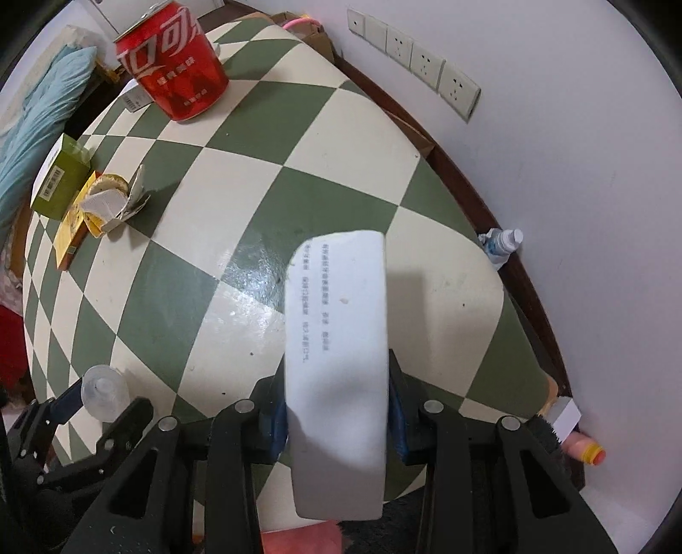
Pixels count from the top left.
> How far away from the viewer does the spot at <212, 381> sit?
12.9 cm
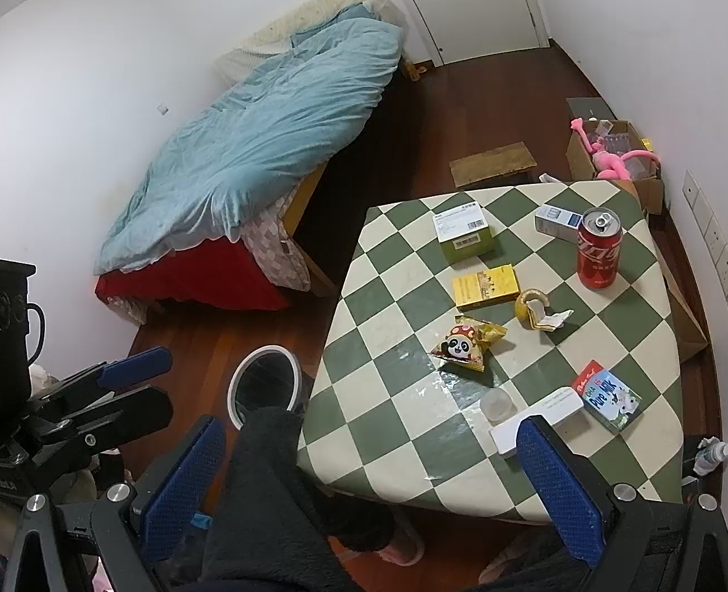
> How far away from the viewer does the spot at <145, 65> sit?
176.9 cm
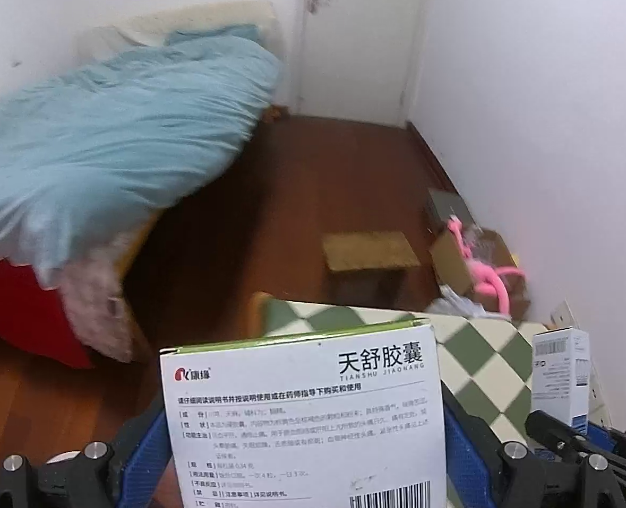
> How far away from the viewer does the spot at <70, 72> sit?
138.2 cm
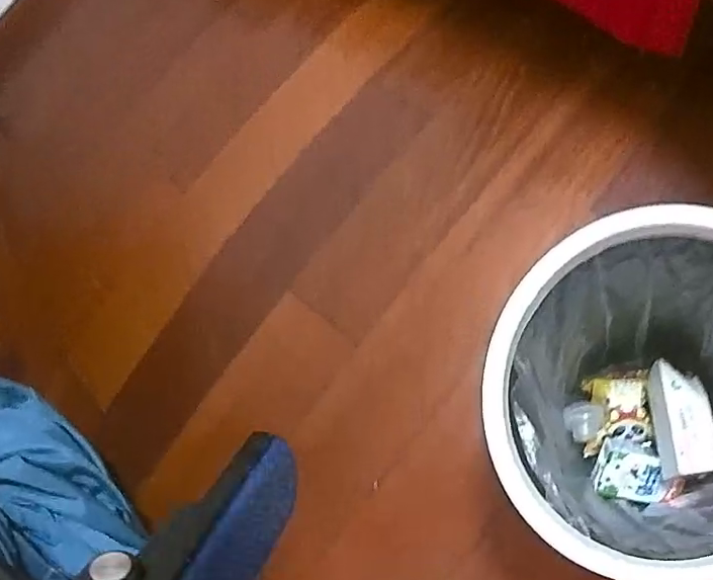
> How far away from the viewer does the spot at <568, 98> sit?
70.2 cm
